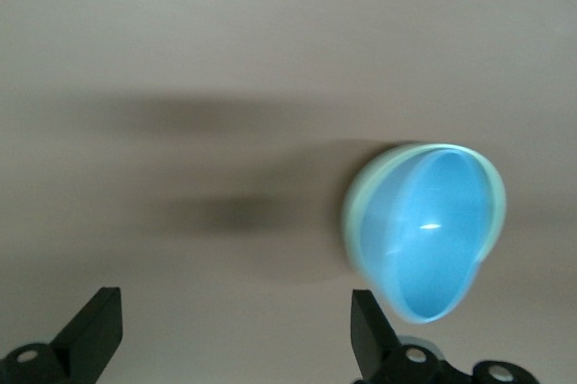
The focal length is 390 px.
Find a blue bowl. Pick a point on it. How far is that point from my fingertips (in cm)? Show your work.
Where the fingertips would meet: at (238, 298), depth ~ 16.4 cm
Blue bowl: at (425, 206), depth ~ 34.0 cm
Forward = object depth - fingertip depth = 34.0 - 16.4 = 17.6 cm
Right of the fingertips ~ 15.3 cm
Down from the fingertips ~ -1.4 cm
Total distance = sqrt(forward**2 + right**2 + down**2) = sqrt(17.6**2 + 15.3**2 + (-1.4)**2) = 23.4 cm
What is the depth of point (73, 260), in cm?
32.3
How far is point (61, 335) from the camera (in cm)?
11.6
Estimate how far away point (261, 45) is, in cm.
30.7
